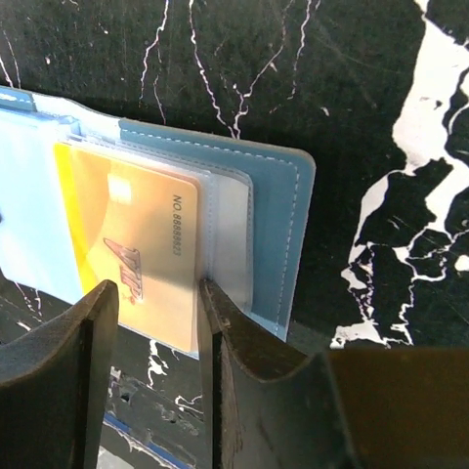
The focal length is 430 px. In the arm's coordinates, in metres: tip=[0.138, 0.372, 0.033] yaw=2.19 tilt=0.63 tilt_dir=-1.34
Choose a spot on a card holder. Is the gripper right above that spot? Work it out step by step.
Card holder: at (7, 122)
Going straight down, the gripper lands at: (166, 276)
Offset right in the picture ≈ -0.067 m
Offset up in the picture ≈ 0.045 m
Picture right, in the arm's axes = (cos(yaw), sin(yaw)) = (cos(2.19), sin(2.19)) = (-0.580, 0.814)
Picture up, in the arm's axes = (-sin(yaw), cos(yaw)) = (-0.814, -0.580)
Move = offset right · picture right + offset up · picture up = -0.067 · (-0.580, 0.814) + 0.045 · (-0.814, -0.580) = (0.002, -0.081) m
Target = tip + move = (0.138, 0.372) + (0.002, -0.081) = (0.140, 0.291) m
Length of the move = √(0.002² + (-0.081)²) = 0.081 m
Lined up (within 0.02 m)? 0.081 ≥ 0.02, so no
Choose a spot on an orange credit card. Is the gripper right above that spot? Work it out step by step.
Orange credit card: at (131, 204)
Going straight down, the gripper lands at: (166, 276)
Offset right in the picture ≈ -0.013 m
Offset up in the picture ≈ 0.028 m
Picture right, in the arm's axes = (cos(yaw), sin(yaw)) = (cos(2.19), sin(2.19)) = (-0.580, 0.814)
Picture up, in the arm's axes = (-sin(yaw), cos(yaw)) = (-0.814, -0.580)
Move = offset right · picture right + offset up · picture up = -0.013 · (-0.580, 0.814) + 0.028 · (-0.814, -0.580) = (-0.015, -0.027) m
Target = tip + move = (0.138, 0.372) + (-0.015, -0.027) = (0.123, 0.345) m
Length of the move = √((-0.015)² + (-0.027)²) = 0.031 m
Lined up (within 0.02 m)? 0.031 ≥ 0.02, so no
